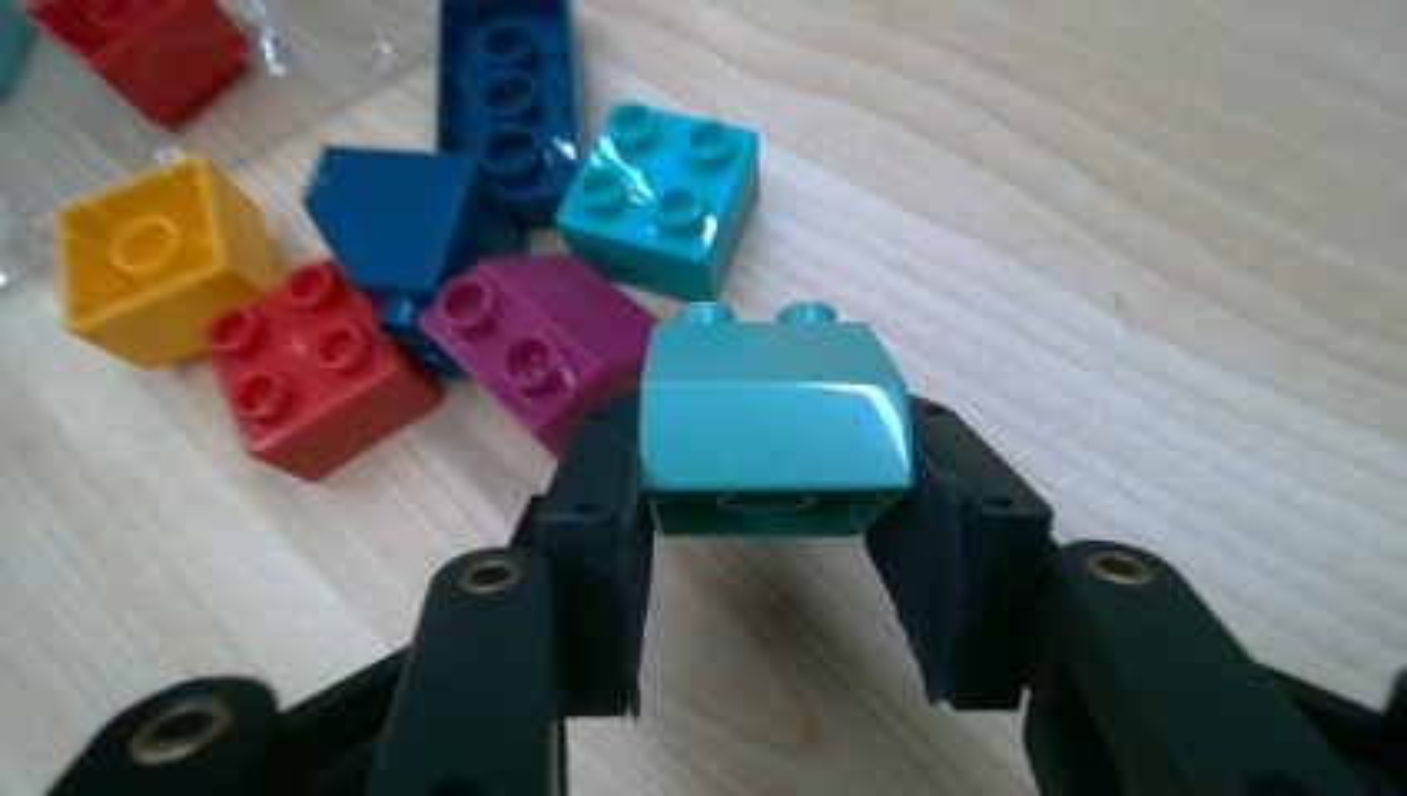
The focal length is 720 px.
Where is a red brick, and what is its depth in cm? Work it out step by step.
Location: (313, 363)
Edges: (263, 295), (361, 450)
Apparent span = sqrt((361 - 263)^2 + (450 - 295)^2) = 183 px
Physical span: about 3.5 cm
Depth = focal length * physical span / apparent span = 720 * 3.5 / 183 = 13.8 cm
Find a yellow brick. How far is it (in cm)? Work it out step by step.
Location: (154, 257)
Edges: (126, 181), (197, 356)
Apparent span = sqrt((197 - 126)^2 + (356 - 181)^2) = 189 px
Physical span: about 3.8 cm
Depth = focal length * physical span / apparent span = 720 * 3.8 / 189 = 14.5 cm
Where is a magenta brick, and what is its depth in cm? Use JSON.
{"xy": [532, 339], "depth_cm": 11.4}
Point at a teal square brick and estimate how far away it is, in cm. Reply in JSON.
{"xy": [662, 197], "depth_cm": 13.4}
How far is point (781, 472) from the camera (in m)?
0.083
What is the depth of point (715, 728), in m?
0.121
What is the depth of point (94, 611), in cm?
13.8
